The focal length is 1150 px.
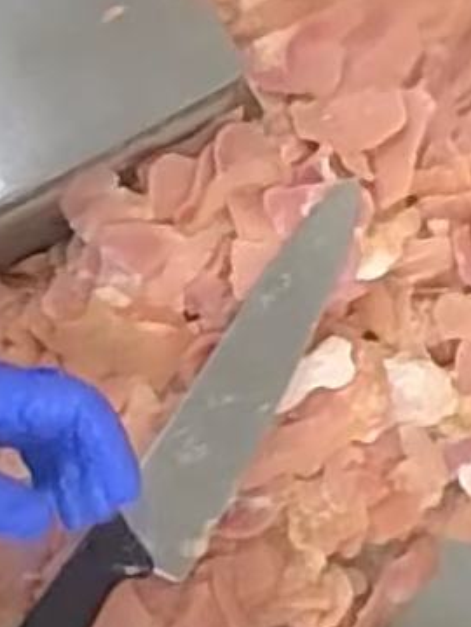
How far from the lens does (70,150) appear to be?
62.0 cm

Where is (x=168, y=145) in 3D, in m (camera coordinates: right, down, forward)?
(-0.039, -0.097, 0.661)

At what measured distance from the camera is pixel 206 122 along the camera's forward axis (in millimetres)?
672

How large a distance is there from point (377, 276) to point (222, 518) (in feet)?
0.54

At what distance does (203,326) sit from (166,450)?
0.08 meters

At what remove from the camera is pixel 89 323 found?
0.67 m

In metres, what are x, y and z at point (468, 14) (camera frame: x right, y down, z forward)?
(0.158, -0.203, 0.787)

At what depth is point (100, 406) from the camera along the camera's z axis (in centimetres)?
46.9

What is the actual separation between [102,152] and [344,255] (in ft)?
0.51

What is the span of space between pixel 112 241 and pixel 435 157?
214 millimetres

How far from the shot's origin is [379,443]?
67.6cm

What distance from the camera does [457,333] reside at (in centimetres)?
70.3

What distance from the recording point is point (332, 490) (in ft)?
2.19

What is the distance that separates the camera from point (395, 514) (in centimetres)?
67.3

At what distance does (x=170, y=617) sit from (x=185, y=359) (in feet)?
0.46

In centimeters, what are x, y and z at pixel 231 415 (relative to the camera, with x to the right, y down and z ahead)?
(-0.3, 5.5, 64.3)

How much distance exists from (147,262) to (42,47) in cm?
13.5

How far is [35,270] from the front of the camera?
27.14 inches
